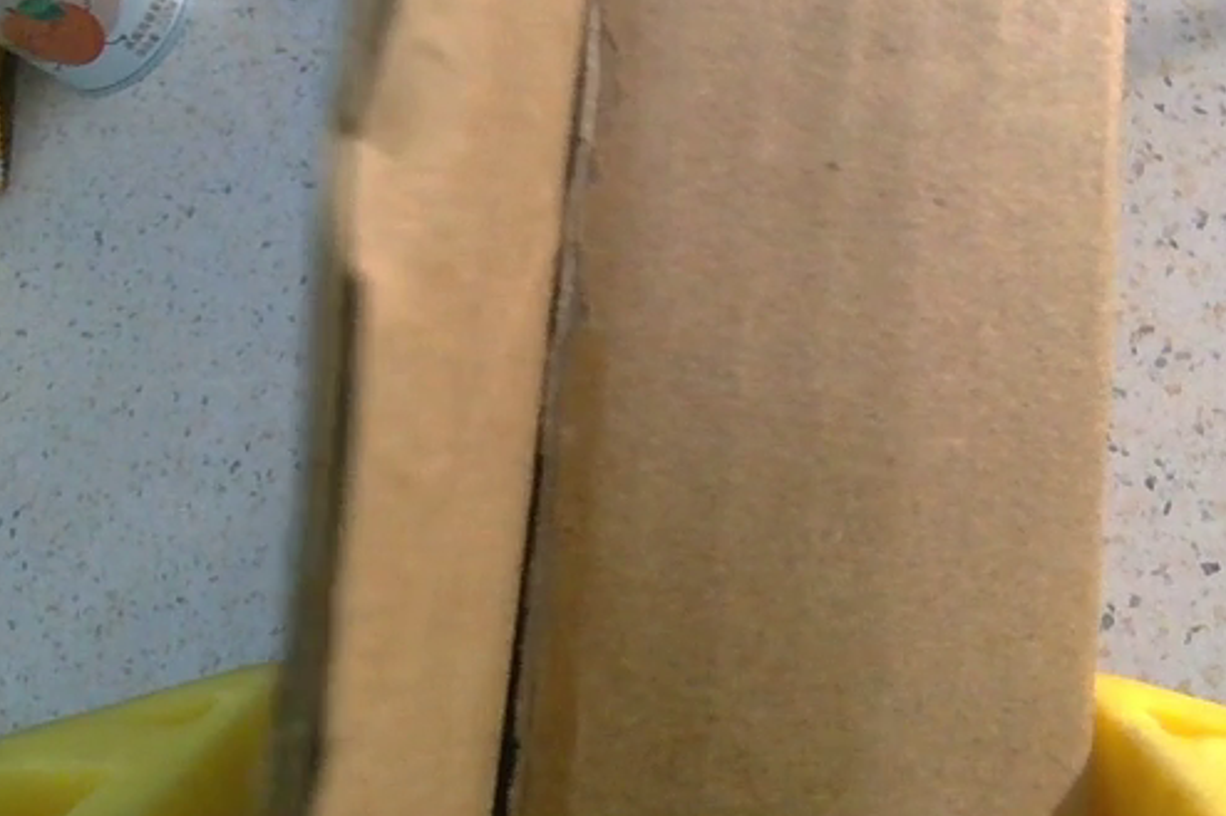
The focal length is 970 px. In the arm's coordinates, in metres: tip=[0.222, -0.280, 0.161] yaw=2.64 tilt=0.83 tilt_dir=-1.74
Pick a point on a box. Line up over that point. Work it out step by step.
Box: pixel (840, 398)
Going straight down, the gripper lands at: (678, 725)
Error right in the picture ≈ 0.021 m
Error up in the picture ≈ 0.023 m
Picture right, in the arm's axes = (cos(yaw), sin(yaw)) = (cos(2.64), sin(2.64)) = (-0.877, 0.481)
Picture up, in the arm's axes = (-sin(yaw), cos(yaw)) = (-0.481, -0.877)
Move = error right × picture right + error up × picture up = 0.021 × (-0.877, 0.481) + 0.023 × (-0.481, -0.877) = (-0.029, -0.010) m
New position = tip + move = (0.222, -0.280) + (-0.029, -0.010) = (0.193, -0.290) m
Length of the move = √((-0.029)² + (-0.010)²) = 0.031 m
Lined up before the move (within 0.02 m)? 0.031 ≥ 0.02, so no
